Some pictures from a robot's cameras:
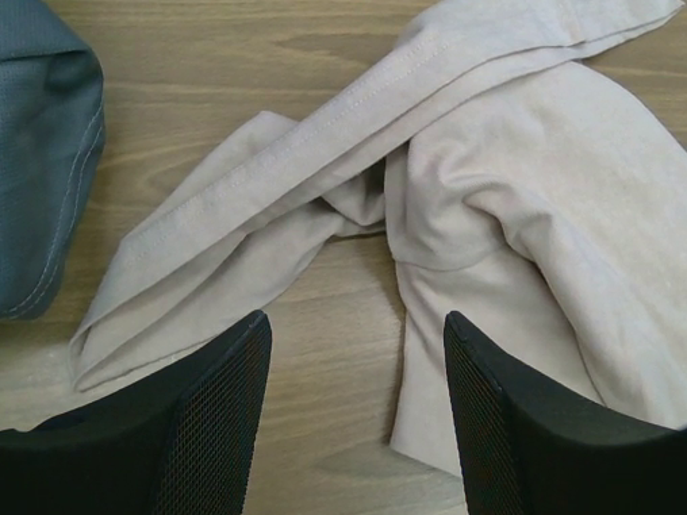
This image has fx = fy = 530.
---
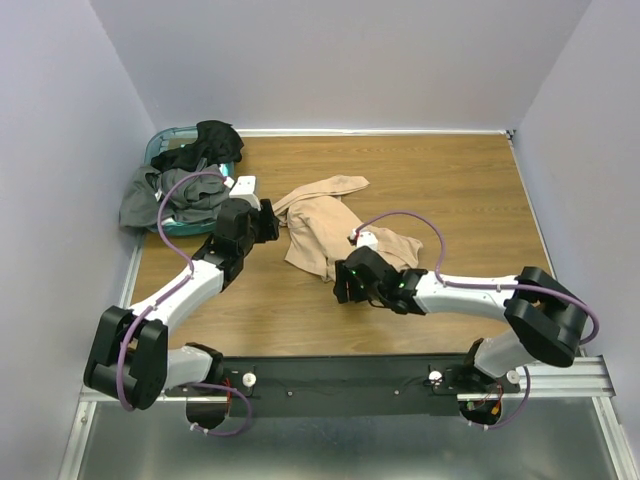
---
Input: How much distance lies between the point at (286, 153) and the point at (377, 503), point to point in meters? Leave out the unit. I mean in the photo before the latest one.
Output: 0.166
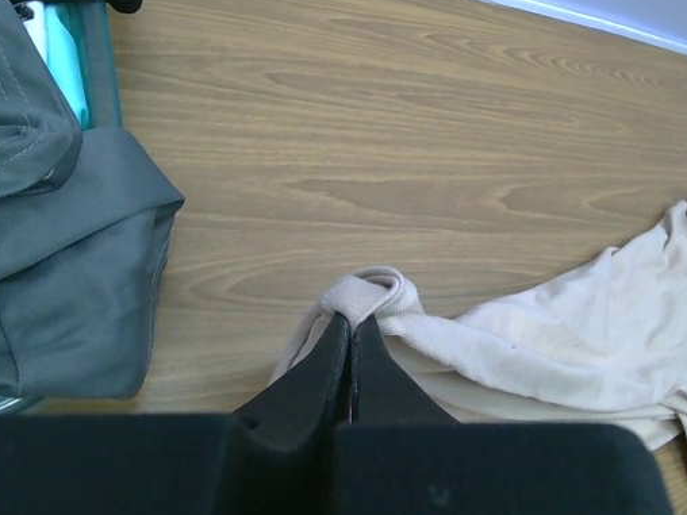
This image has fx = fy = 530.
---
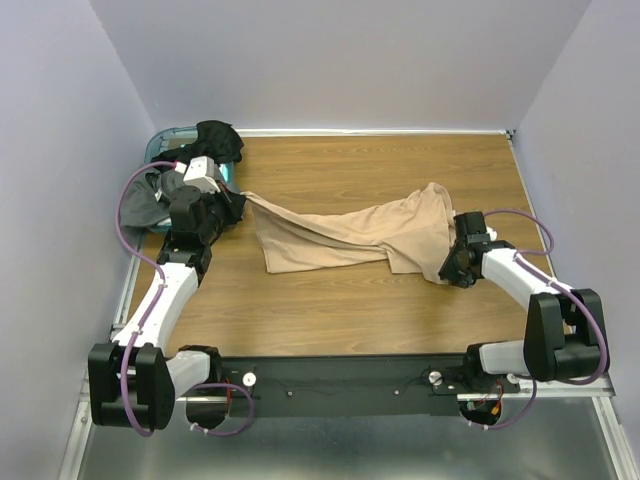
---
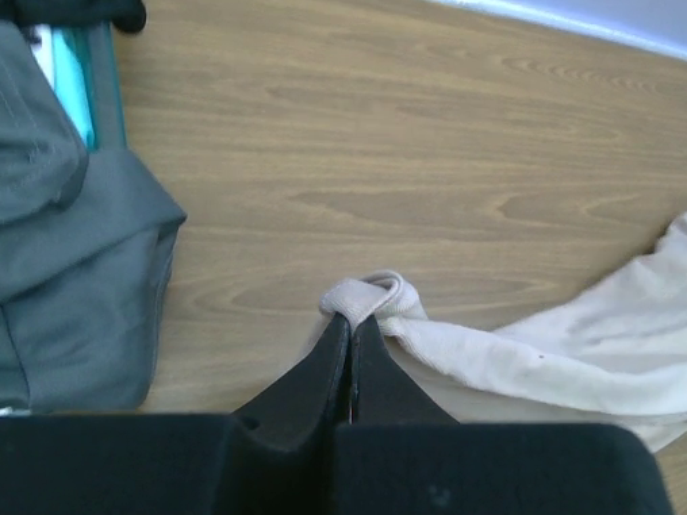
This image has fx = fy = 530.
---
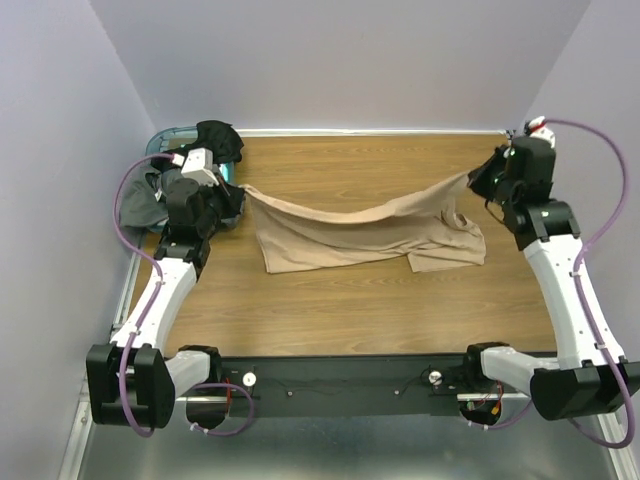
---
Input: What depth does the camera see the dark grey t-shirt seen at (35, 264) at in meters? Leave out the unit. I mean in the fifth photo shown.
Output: 0.230
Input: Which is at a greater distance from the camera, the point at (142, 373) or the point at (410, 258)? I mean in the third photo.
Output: point at (410, 258)
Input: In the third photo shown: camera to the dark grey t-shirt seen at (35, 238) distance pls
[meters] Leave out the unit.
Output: 0.223
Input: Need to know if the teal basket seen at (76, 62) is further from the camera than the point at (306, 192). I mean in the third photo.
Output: No.
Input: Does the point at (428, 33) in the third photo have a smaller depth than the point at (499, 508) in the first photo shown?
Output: No.
